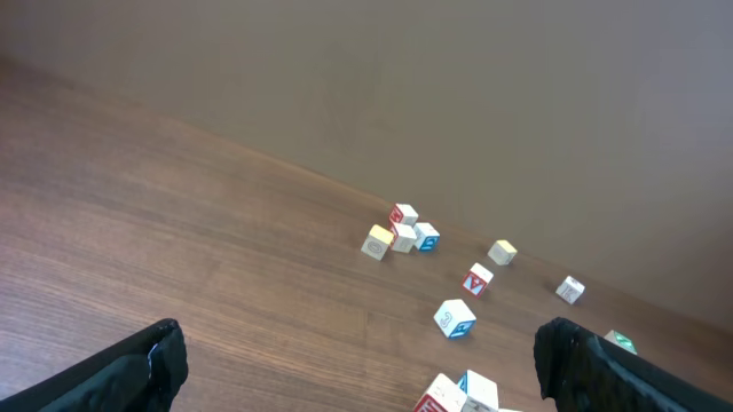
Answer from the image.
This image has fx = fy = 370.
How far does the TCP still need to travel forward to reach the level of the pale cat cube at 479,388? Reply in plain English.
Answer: 16.0 centimetres from the fingertips.
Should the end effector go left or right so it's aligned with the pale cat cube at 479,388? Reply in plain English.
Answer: From what I can see, right.
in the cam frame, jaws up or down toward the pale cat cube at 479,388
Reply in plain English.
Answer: Move down in the image.
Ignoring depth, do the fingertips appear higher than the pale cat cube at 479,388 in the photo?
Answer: Yes.
